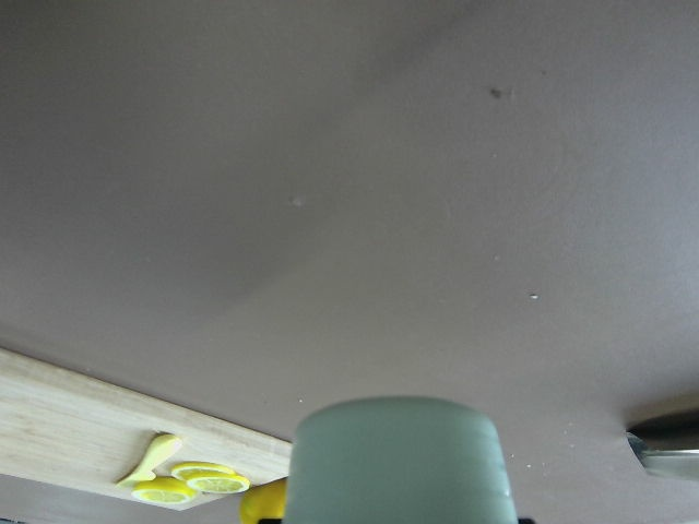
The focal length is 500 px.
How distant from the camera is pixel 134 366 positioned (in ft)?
1.144

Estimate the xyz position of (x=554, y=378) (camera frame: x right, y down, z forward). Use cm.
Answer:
(14.3, 8.3, 35.6)

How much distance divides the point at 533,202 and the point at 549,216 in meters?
0.014

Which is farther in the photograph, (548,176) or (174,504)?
(174,504)

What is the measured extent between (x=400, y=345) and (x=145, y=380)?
0.187 meters

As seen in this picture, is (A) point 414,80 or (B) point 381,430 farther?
(A) point 414,80

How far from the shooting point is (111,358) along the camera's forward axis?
34.1 centimetres

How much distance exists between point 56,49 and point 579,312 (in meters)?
0.281

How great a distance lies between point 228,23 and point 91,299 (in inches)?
7.55

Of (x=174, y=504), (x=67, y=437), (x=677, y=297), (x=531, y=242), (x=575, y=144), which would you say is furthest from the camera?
(x=174, y=504)

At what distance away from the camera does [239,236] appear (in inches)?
9.58

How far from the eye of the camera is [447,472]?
0.107 meters

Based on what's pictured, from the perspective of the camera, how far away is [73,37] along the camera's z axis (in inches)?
6.58

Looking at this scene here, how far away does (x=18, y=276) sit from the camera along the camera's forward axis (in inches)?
10.67

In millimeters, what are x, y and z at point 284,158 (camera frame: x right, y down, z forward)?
(-27, -42, 206)

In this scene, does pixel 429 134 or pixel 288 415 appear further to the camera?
pixel 288 415

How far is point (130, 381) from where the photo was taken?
0.367 m

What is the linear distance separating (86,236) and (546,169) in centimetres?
21.4

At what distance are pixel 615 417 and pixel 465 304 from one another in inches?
8.68

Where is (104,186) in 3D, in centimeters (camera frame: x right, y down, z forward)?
(-10.7, -3.2, 21.9)

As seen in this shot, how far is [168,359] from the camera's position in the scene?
341 mm

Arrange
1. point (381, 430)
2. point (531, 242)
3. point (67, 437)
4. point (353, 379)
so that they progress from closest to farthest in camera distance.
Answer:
1. point (381, 430)
2. point (531, 242)
3. point (353, 379)
4. point (67, 437)

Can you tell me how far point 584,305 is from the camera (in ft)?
0.939
